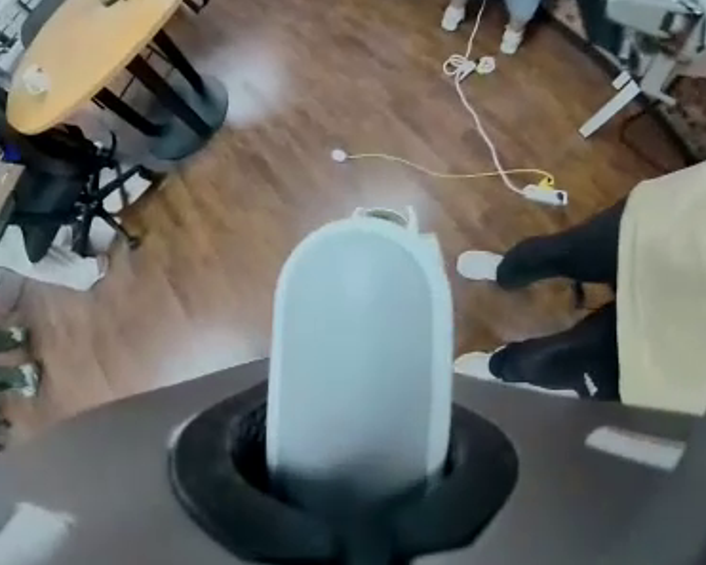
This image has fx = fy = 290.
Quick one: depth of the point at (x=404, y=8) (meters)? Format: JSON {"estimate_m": 1.168}
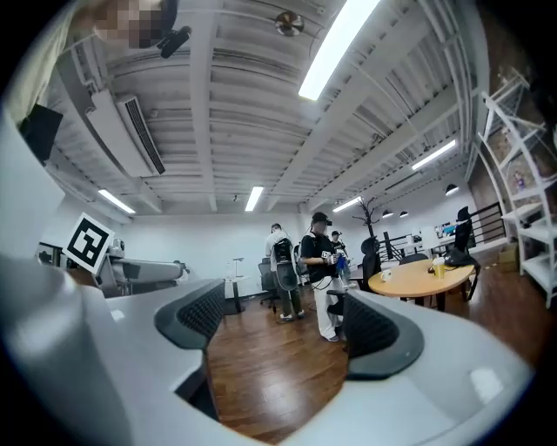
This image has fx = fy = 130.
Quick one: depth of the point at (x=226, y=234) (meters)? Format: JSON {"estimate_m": 3.566}
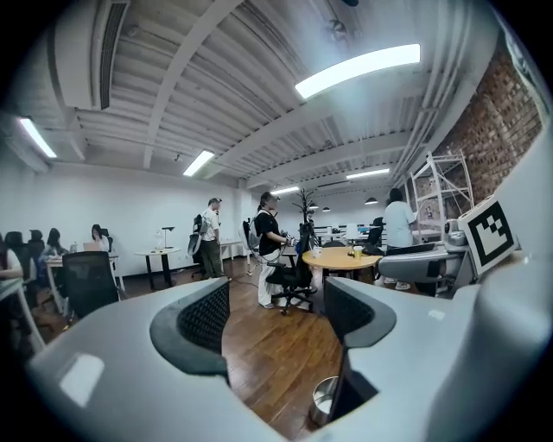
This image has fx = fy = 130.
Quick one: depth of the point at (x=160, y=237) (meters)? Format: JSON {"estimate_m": 2.122}
